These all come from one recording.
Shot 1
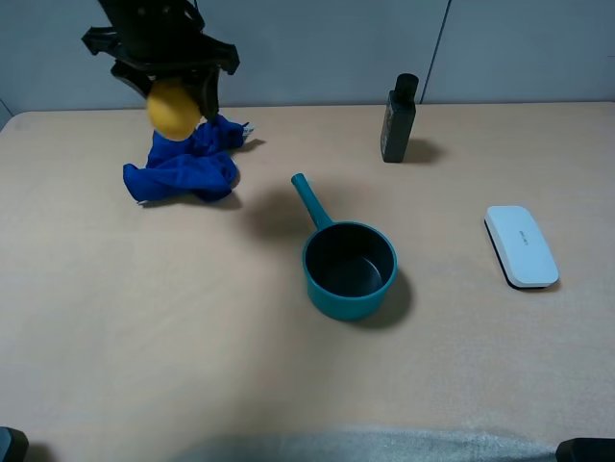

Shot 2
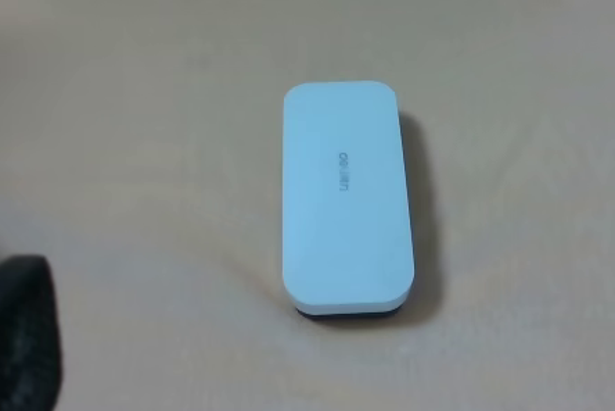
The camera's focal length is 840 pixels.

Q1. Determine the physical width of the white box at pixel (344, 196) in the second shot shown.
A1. 5.7 centimeters.

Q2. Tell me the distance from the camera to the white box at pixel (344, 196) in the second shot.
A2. 38.5 centimeters.

